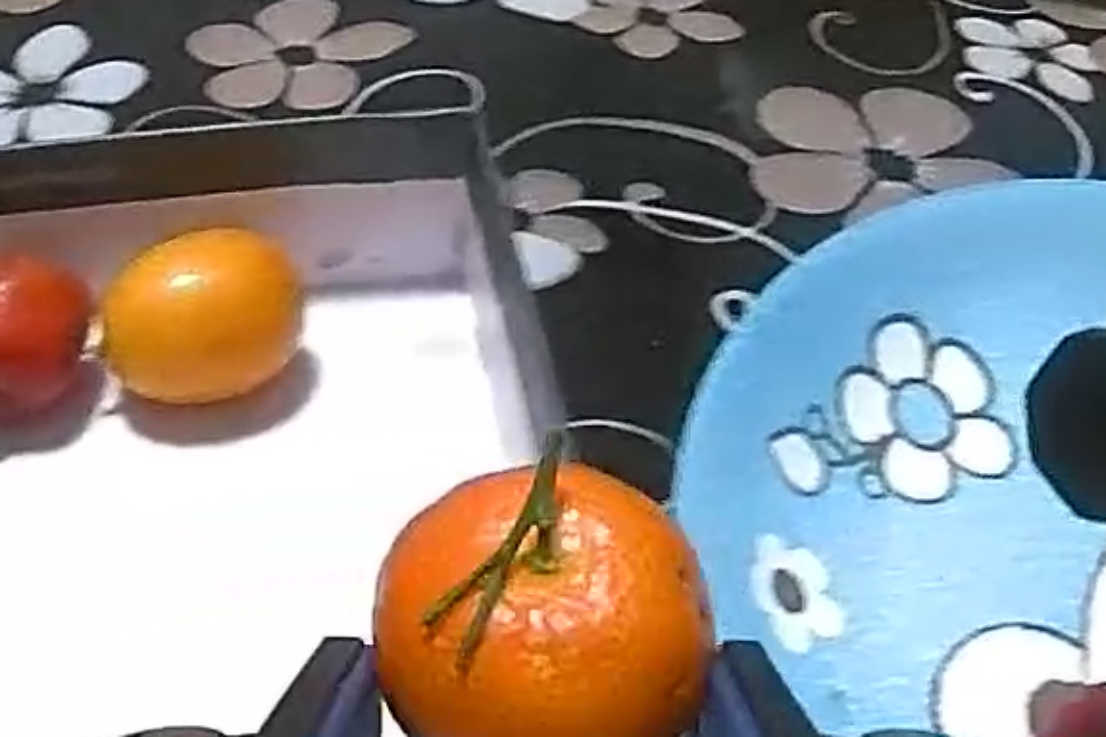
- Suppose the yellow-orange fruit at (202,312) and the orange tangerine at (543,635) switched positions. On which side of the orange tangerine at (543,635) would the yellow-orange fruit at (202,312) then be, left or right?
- right
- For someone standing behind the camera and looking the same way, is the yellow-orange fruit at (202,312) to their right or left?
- left
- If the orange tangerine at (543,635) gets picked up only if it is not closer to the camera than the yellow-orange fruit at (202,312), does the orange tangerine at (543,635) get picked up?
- no
